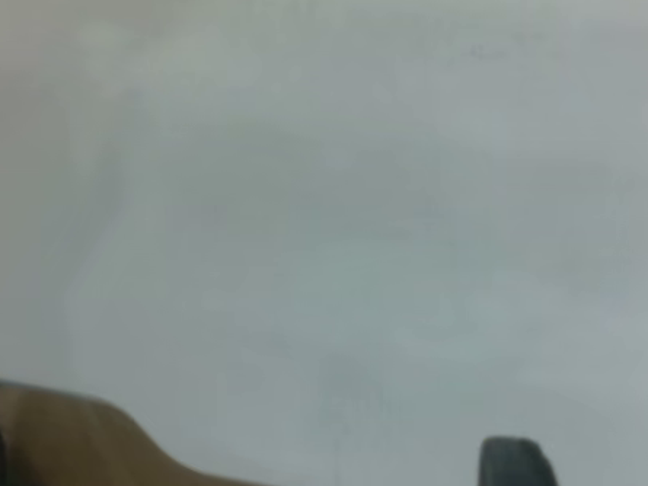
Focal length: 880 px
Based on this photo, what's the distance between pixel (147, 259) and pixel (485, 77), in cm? 20.4 cm
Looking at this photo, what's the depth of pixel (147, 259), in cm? 45.9 cm
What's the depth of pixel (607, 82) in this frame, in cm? 47.5 cm
